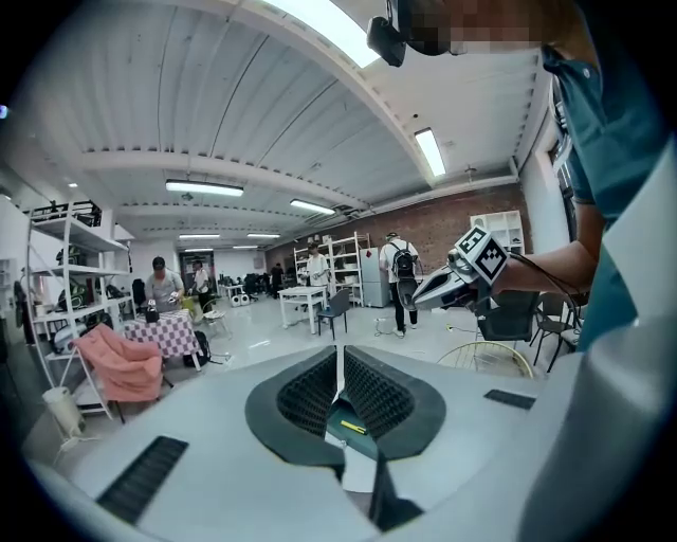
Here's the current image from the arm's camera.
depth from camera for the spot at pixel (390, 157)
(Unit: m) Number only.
2.68
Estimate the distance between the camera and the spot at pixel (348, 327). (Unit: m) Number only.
3.41
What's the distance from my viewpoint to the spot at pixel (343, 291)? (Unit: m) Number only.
2.91
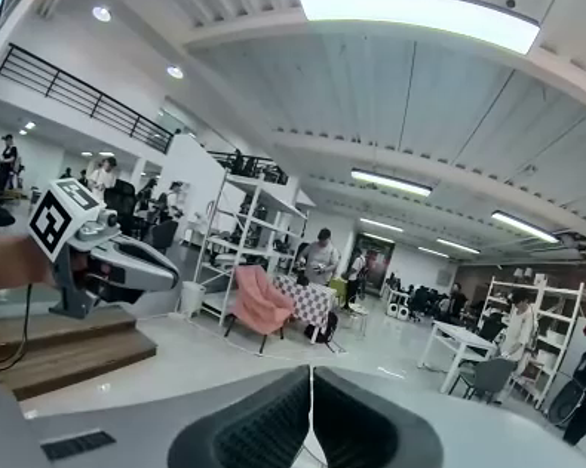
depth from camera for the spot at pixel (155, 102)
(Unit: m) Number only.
8.34
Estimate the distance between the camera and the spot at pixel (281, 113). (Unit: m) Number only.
3.43
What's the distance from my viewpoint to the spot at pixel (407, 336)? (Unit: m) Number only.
5.08
